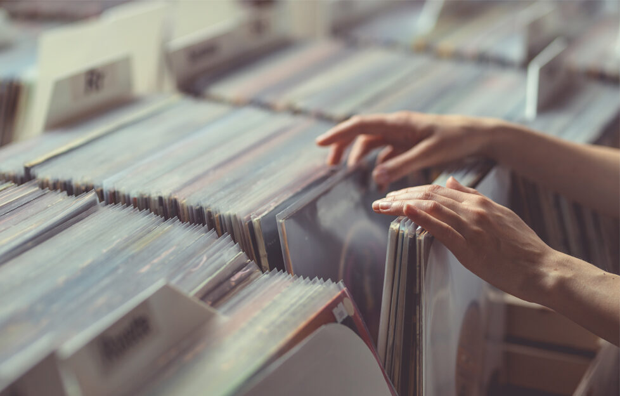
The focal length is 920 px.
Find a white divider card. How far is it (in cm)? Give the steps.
Location: (221, 44)
Edge pixels: (169, 64), (277, 23)
Apparent size = sqrt((277 - 169)^2 + (64 - 23)^2) = 116 px
True size ≈ 16.0 cm
Depth = focal length * true size / apparent size = 920 * 16.0 / 116 = 126.9 cm
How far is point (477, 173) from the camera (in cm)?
95.8
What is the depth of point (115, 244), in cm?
80.3
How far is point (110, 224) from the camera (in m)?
0.832
